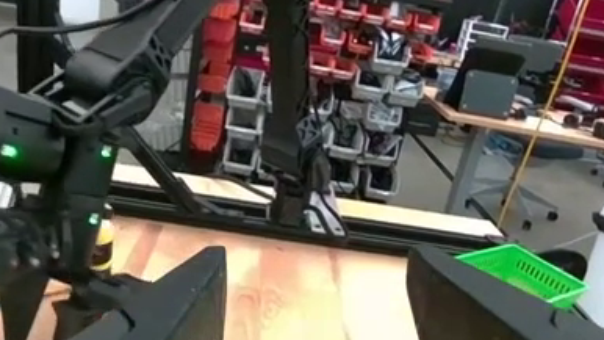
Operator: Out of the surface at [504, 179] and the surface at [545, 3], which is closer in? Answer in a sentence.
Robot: Comparing the surface at [504, 179] and the surface at [545, 3], the smaller distance from the camera belongs to the surface at [504, 179].
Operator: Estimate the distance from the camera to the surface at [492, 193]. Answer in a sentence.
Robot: In this image, the depth of the surface at [492, 193] is roughly 11.1 ft.
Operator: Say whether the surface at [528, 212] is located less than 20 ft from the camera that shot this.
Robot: yes
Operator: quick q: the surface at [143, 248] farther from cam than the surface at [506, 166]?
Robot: no
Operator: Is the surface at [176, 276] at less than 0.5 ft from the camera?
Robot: yes
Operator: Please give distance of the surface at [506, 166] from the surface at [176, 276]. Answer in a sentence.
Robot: The surface at [506, 166] and the surface at [176, 276] are 12.4 ft apart.
